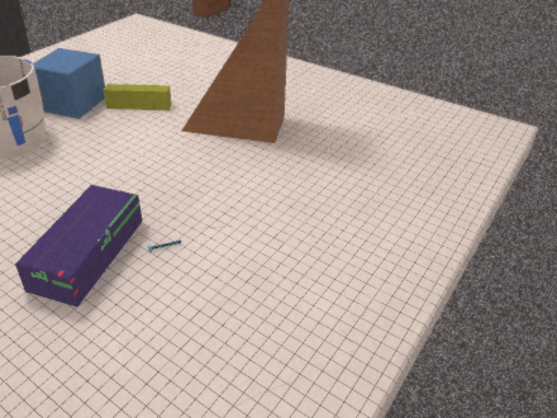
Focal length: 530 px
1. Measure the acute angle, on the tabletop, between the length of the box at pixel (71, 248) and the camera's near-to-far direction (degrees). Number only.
15
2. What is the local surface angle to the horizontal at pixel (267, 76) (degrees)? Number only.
90
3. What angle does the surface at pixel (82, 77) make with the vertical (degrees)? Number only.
0
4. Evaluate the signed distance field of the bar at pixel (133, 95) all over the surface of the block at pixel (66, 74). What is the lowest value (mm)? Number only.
9
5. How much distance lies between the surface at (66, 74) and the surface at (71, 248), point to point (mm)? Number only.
231
